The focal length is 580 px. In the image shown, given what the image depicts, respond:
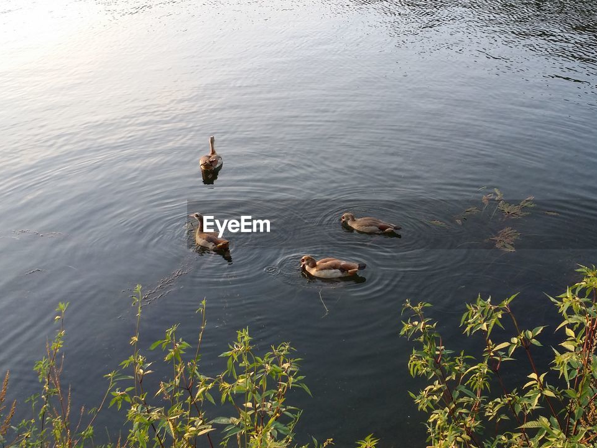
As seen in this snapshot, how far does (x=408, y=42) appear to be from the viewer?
32.6 m

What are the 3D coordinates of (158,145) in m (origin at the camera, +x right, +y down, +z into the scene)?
(-5.39, -3.04, 22.30)

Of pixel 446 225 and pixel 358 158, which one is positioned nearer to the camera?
pixel 446 225

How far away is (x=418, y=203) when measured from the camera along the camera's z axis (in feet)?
55.3

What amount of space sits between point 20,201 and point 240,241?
8145 mm

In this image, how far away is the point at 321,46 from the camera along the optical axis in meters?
32.9

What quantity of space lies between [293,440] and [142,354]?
3.83 metres

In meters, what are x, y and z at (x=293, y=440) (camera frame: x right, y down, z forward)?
(-0.08, 3.63, 9.67)

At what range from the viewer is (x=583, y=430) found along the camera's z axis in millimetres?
5357

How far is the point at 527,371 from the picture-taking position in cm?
1087

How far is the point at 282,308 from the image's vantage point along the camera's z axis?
13132mm

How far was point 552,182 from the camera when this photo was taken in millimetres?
17734

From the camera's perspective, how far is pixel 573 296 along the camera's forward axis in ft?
18.1

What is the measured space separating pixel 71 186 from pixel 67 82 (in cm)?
1287

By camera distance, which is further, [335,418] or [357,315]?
[357,315]

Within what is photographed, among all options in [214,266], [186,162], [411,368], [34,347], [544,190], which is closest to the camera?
[411,368]

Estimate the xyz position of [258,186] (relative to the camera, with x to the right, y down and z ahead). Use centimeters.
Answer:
(-128, -120, 1846)

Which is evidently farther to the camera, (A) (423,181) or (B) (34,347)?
(A) (423,181)

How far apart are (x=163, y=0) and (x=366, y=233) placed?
36.8m

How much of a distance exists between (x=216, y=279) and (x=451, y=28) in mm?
26489

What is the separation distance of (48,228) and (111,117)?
955 cm

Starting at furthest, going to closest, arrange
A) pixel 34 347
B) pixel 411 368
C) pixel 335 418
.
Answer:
pixel 34 347 > pixel 335 418 > pixel 411 368

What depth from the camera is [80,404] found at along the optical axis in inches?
424
